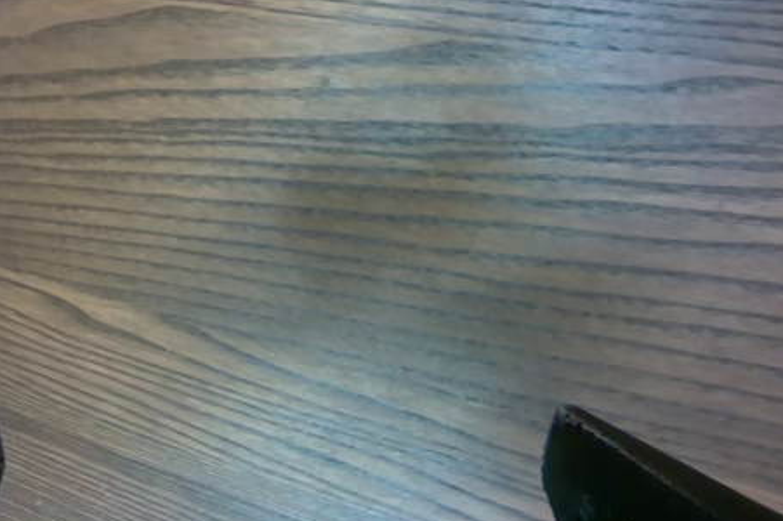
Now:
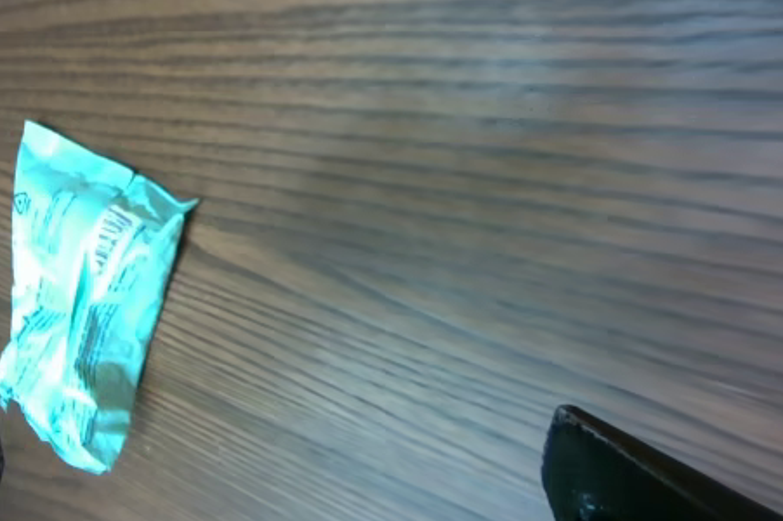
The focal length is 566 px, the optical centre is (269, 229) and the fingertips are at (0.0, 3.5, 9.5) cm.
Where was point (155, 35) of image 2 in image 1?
[43, 134]
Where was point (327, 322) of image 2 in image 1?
[195, 373]
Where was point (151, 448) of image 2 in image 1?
[42, 502]
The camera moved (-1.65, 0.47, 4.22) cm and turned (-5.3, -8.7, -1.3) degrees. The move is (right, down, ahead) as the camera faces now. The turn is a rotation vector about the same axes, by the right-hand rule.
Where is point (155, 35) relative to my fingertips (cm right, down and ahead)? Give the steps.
Match in image 1: (43, 134)
Lens distortion: small
Without the rotation = (43, 134) rotated by (5.3, 8.7, 1.3) degrees = (137, 81)
Disparity in y = 81 - 35 = 46 px
Pixels from centre = 81 - 229 = -148 px
Depth = (focal length * move down - pixels from centre * move ahead) / disparity = (566 * 0.47 - (-148) * 4.22) / 46 = (266.02 - (-624.56)) / 46 = 890.58 / 46 = 19.4 cm
Right of the camera = (x - centre x) * depth / focal length = (155 - 269) * 19.4 / 566 = -3.9 cm
Down from the camera = (y - centre y) * depth / focal length = (35 - 229) * 19.4 / 566 = -6.6 cm
Offset = (right, down, depth) - fingertips = (-3.9, -6.6, 19.4) - (0.0, 3.5, 9.5) = (-3.9, -10.1, 9.9) cm
Would closing now pinch that exact spot? no
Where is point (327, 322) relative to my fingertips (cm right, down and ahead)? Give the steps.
Match in image 1: (195, 373)
Lens distortion: small
Without the rotation = (195, 373) rotated by (5.3, 8.7, 1.3) degrees = (279, 317)
Disparity in x = 279 - 327 = -48 px
Pixels from centre = 279 - 269 = 10 px
Depth = (focal length * move right - pixels from centre * move ahead) / disparity = (566 * (-1.65) - 10 * 4.22) / (-48) = (-933.9 - 42.2) / (-48) = -976.1 / (-48) = 20.3 cm
Right of the camera = (x - centre x) * depth / focal length = (327 - 269) * 20.3 / 566 = 2.1 cm
Down from the camera = (y - centre y) * depth / focal length = (322 - 229) * 20.3 / 566 = 3.3 cm
Offset = (right, down, depth) - fingertips = (2.1, 3.3, 20.3) - (0.0, 3.5, 9.5) = (2.1, -0.2, 10.8) cm
Would closing now pinch that exact spot? no
